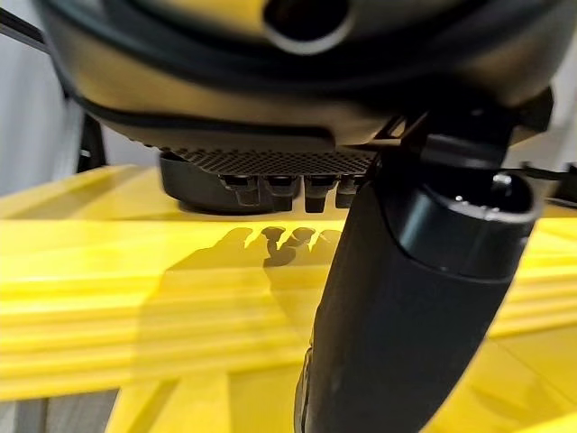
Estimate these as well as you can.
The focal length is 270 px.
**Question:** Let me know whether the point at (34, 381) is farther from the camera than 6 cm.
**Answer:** Yep

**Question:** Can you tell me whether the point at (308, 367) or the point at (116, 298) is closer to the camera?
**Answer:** The point at (308, 367)

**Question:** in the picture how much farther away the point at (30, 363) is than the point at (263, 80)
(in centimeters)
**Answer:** Roughly 8.8 cm

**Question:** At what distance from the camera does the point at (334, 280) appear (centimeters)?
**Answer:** Roughly 8.2 cm

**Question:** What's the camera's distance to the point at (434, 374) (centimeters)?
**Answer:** Roughly 7.1 cm

